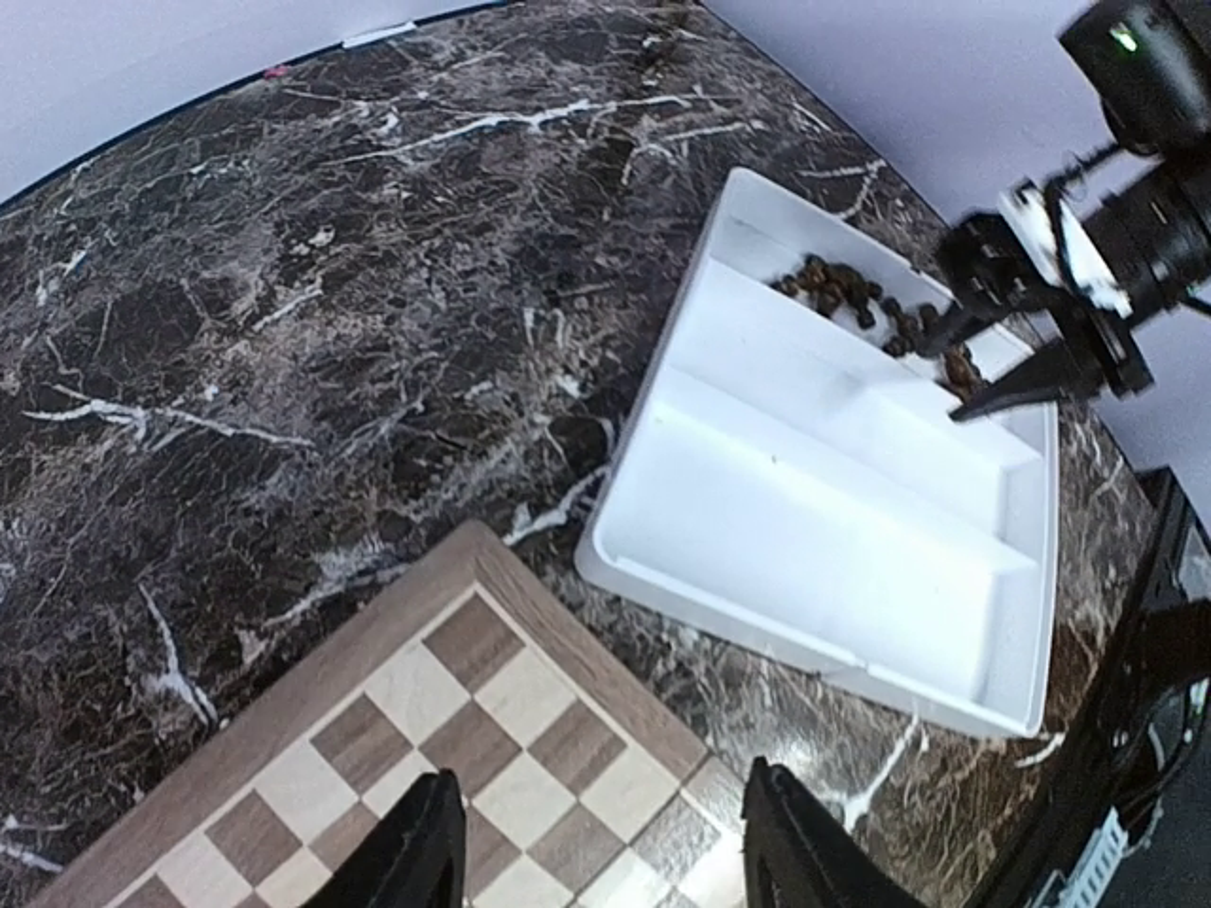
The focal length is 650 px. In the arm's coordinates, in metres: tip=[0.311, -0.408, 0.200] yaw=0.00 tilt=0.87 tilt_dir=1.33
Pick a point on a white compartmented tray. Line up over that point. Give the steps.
White compartmented tray: pixel (797, 506)
Where the gripper would land: (490, 756)
Error right in the image ≈ 0.159 m
Error up in the image ≈ 0.122 m
Image right, in the arm's axes = (cos(yaw), sin(yaw)) = (cos(0.00), sin(0.00)) = (1.000, 0.000)
Image up, in the arm's axes = (-sin(yaw), cos(yaw)) = (0.000, 1.000)
Move = error right × image right + error up × image up = 0.159 × (1.000, 0.000) + 0.122 × (0.000, 1.000) = (0.159, 0.122) m
New position = tip + move = (0.311, -0.408) + (0.159, 0.122) = (0.470, -0.286) m
Distance to move = √(0.159² + 0.122²) = 0.200 m
Lined up already (within 0.02 m)? 0.200 ≥ 0.02, so no
